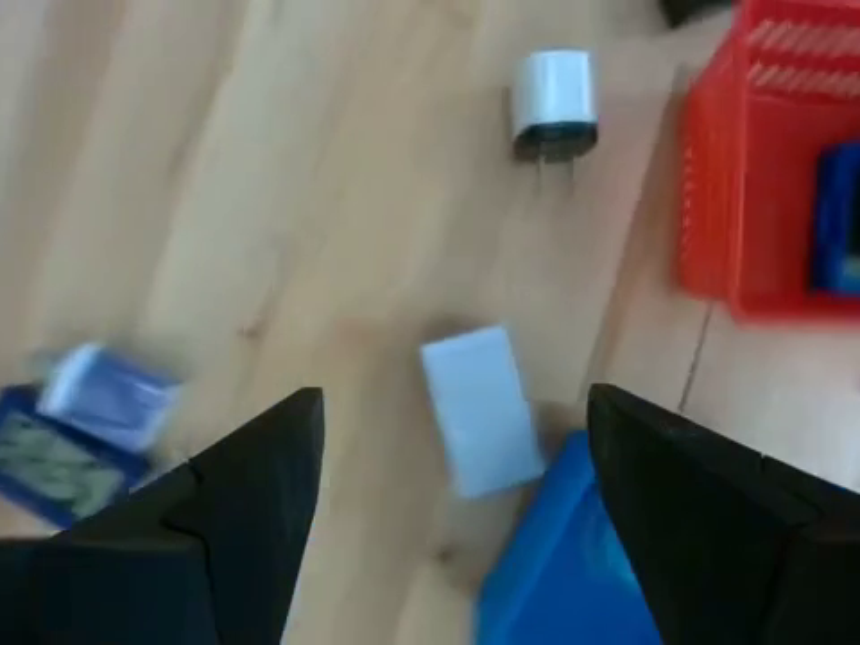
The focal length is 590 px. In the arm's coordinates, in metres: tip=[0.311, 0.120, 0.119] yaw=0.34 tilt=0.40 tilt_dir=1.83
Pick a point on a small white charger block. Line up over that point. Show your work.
Small white charger block: at (481, 405)
Where the gripper would land: (429, 376)
Error right in the picture ≈ 0.020 m
Error up in the picture ≈ -0.011 m
Picture right, in the arm's axes = (cos(yaw), sin(yaw)) = (cos(0.34), sin(0.34)) = (0.943, 0.333)
Picture up, in the arm's axes = (-sin(yaw), cos(yaw)) = (-0.333, 0.943)
Move = error right × picture right + error up × picture up = 0.020 × (0.943, 0.333) + (-0.011) × (-0.333, 0.943) = (0.023, -0.004) m
Target = tip + move = (0.311, 0.120) + (0.023, -0.004) = (0.334, 0.116) m
Distance to move = √(0.023² + (-0.004)²) = 0.023 m
Lined up to begin with (within 0.02 m)? 0.023 ≥ 0.02, so no
